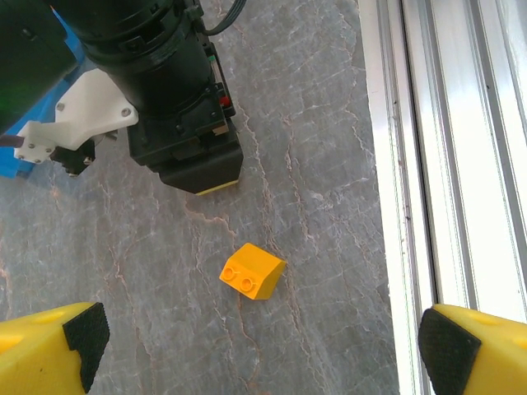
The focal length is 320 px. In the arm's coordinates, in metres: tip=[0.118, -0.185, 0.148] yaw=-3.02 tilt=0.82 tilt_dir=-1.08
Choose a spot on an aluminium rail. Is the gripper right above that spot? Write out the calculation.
Aluminium rail: at (445, 148)
Where the gripper would land: (343, 305)
Offset right in the picture ≈ 0.078 m
Offset up in the picture ≈ 0.103 m
Picture right, in the arm's axes = (cos(yaw), sin(yaw)) = (cos(-3.02), sin(-3.02)) = (-0.993, -0.121)
Picture up, in the arm's axes = (-sin(yaw), cos(yaw)) = (0.121, -0.993)
Move = offset right × picture right + offset up × picture up = 0.078 × (-0.993, -0.121) + 0.103 × (0.121, -0.993) = (-0.065, -0.112) m
New position = tip + move = (0.118, -0.185) + (-0.065, -0.112) = (0.053, -0.297) m
Length of the move = √((-0.065)² + (-0.112)²) = 0.129 m
Lined up (within 0.02 m)? 0.129 ≥ 0.02, so no
